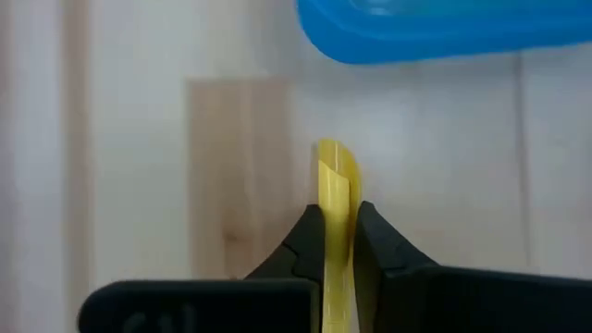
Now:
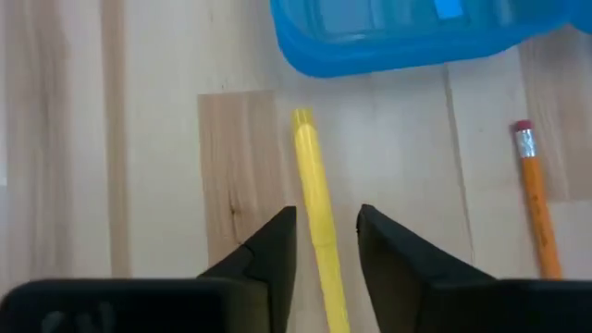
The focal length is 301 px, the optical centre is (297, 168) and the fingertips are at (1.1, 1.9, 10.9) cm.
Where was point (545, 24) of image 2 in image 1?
out of view
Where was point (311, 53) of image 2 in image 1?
[343, 28]
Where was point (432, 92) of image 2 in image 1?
[499, 88]
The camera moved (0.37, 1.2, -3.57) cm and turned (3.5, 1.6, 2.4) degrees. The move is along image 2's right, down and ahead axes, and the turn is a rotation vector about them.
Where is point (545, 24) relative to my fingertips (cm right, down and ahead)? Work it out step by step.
In image 1: out of view, so can't triangulate
Depth ≈ 13.2 cm
Right of the camera ≈ 11.0 cm
Down from the camera ≈ -6.4 cm
Offset = (right, down, depth) - fingertips = (11.0, -6.4, 13.2) - (1.1, 1.9, 10.9) = (9.9, -8.3, 2.3) cm
Is that point where the fingertips would close? no
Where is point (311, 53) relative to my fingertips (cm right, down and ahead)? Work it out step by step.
In image 1: (343, 28)
Lens distortion: small
Corrected for the turn = (343, 28) rotated by (-3.5, -1.6, -2.4) degrees = (328, 49)
Parallax in x = 328 - 311 = 17 px
Pixels from centre = 328 - 297 = 31 px
Depth = (focal length × move right - pixels from centre × move ahead) / parallax = (301 × 0.37 - 31 × (-3.57)) / 17 = (111.37 - (-110.67)) / 17 = 222.04 / 17 = 13.1 cm
Right of the camera = (x - centre x) × depth / focal length = (311 - 297) × 13.1 / 301 = 0.6 cm
Down from the camera = (y - centre y) × depth / focal length = (53 - 168) × 13.1 / 301 = -5.0 cm
Offset = (right, down, depth) - fingertips = (0.6, -5.0, 13.1) - (1.1, 1.9, 10.9) = (-0.5, -6.9, 2.2) cm
Is that point where the fingertips would close? no
